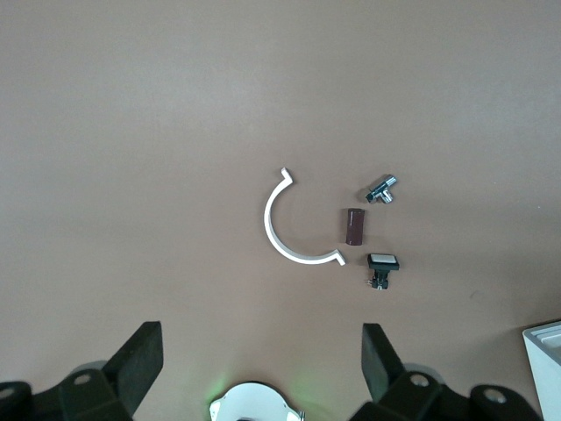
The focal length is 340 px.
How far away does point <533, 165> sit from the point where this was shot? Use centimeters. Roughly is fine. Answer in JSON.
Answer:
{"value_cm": 56}
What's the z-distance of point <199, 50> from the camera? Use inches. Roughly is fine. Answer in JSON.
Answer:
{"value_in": 22}
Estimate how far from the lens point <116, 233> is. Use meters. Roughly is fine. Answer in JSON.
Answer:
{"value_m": 0.66}
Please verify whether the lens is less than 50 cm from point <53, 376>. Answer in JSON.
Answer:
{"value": false}
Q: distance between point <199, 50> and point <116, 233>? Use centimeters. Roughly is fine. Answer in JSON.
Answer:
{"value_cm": 37}
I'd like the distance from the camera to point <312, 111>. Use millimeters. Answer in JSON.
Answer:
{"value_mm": 571}
